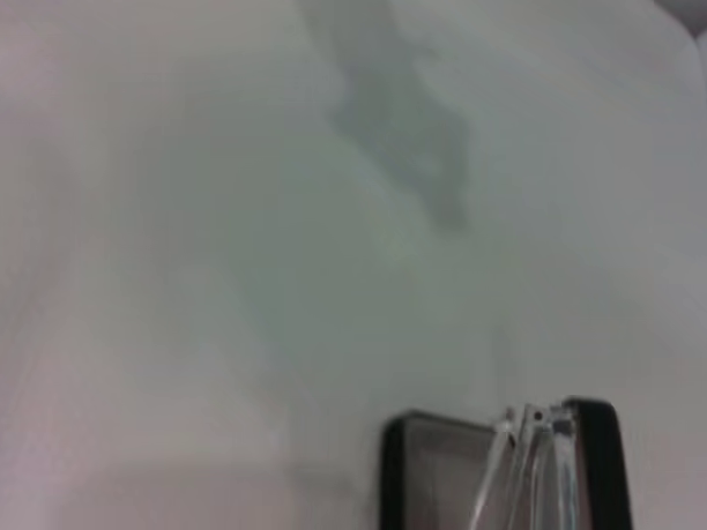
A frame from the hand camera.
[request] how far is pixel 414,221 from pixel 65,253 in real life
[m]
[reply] 0.154m
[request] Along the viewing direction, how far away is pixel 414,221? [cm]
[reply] 32.3cm
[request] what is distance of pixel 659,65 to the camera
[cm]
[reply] 56.6cm
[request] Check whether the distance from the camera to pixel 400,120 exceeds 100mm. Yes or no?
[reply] yes
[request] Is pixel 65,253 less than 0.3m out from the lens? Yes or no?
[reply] yes
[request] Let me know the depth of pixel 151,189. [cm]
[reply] 25.3cm
